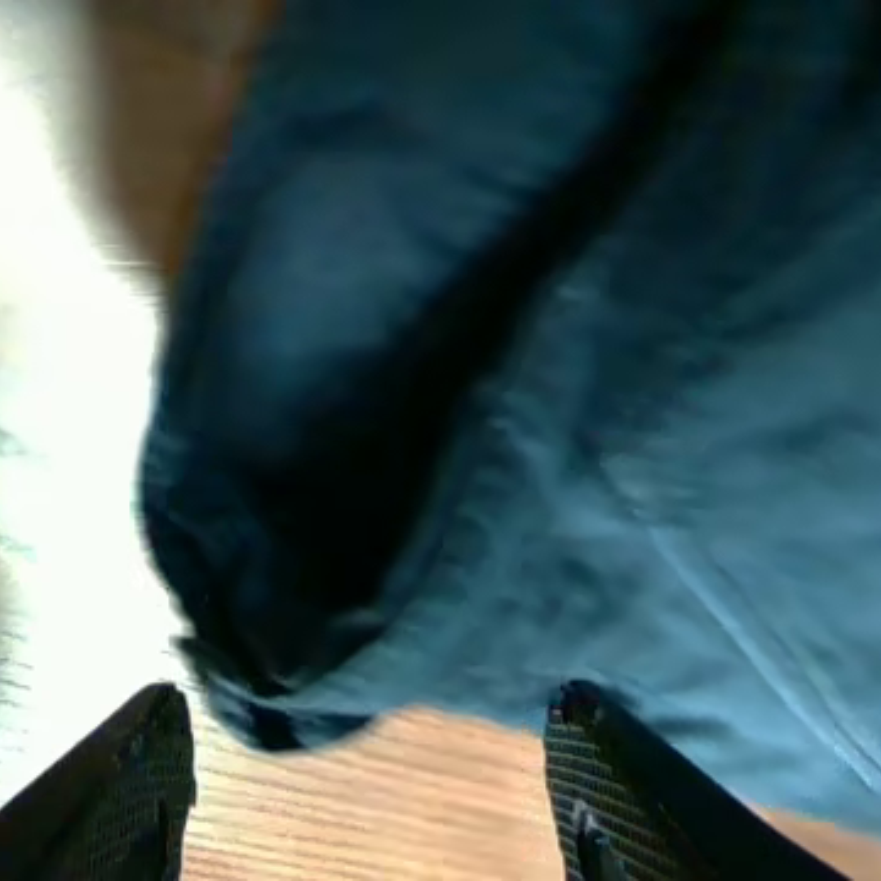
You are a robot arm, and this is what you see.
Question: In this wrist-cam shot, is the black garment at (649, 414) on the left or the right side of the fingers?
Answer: Right.

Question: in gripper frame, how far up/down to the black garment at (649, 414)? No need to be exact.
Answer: Up by 24 mm.

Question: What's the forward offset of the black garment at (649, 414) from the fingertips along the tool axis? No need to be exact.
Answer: About 37 mm.

